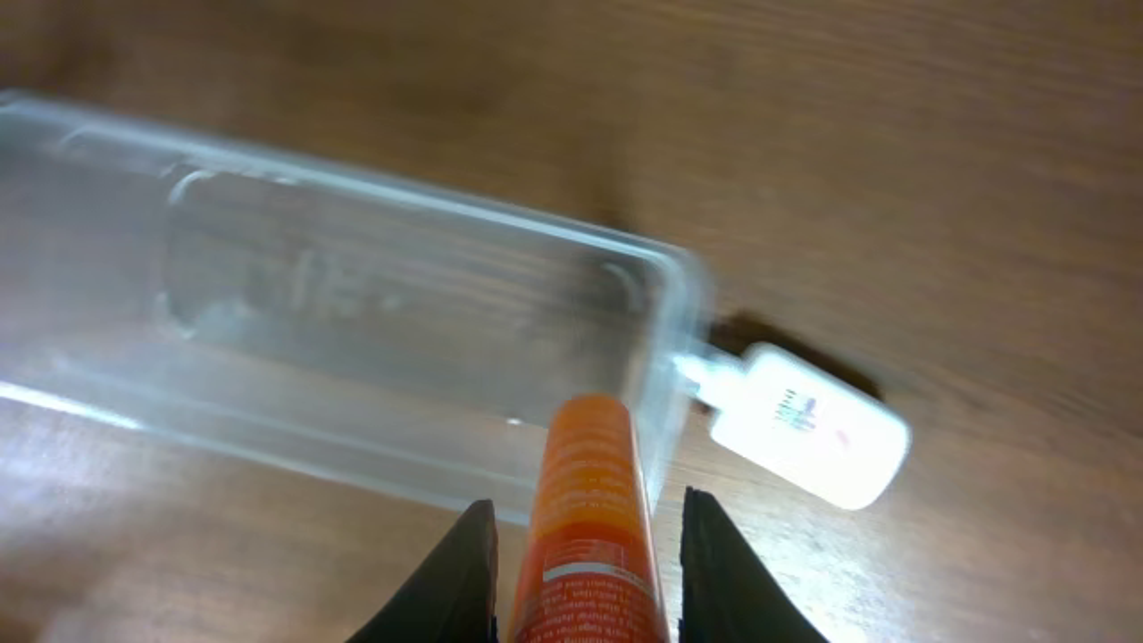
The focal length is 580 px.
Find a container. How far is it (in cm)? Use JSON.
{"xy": [334, 320], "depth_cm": 35.0}
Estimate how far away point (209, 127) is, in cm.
33.9
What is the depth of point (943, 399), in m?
0.338
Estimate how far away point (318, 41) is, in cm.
32.9
